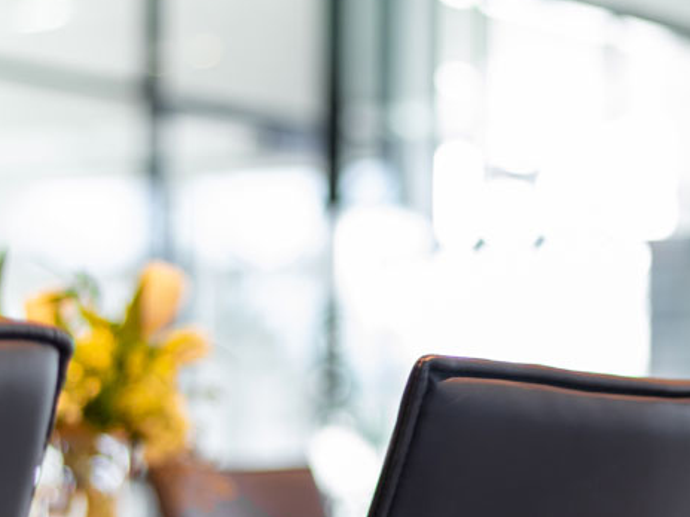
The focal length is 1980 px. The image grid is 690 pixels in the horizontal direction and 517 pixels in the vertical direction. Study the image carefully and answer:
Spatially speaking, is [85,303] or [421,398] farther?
[85,303]

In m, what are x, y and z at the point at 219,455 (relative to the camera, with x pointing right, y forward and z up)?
(-0.38, 6.02, -0.60)

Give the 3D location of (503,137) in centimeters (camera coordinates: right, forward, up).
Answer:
(54, 669, 41)

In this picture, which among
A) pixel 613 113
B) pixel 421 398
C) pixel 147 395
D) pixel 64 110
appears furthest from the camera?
pixel 613 113

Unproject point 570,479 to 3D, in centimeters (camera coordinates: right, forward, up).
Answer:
(16, 144, -16)

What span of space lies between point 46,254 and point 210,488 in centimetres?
219

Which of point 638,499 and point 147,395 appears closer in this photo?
point 638,499

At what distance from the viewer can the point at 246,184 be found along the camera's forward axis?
6.06 metres

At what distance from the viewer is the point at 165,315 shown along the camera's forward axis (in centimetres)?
268

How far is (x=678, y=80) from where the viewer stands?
7.29m

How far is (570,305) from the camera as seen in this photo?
266 inches

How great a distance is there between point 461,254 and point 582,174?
0.64 m

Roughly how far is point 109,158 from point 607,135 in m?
2.11

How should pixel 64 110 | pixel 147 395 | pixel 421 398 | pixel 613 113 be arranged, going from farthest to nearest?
pixel 613 113
pixel 64 110
pixel 147 395
pixel 421 398

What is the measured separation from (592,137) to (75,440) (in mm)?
4650

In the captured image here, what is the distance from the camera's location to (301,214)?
6.28 metres

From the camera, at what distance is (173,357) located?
2650 mm

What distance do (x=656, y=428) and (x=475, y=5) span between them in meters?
5.31

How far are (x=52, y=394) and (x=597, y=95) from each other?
5.91 metres

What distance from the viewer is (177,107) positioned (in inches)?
232

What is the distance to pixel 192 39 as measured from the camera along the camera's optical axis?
5.97 m

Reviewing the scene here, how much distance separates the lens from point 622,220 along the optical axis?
703 cm

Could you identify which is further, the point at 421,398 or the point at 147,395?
the point at 147,395
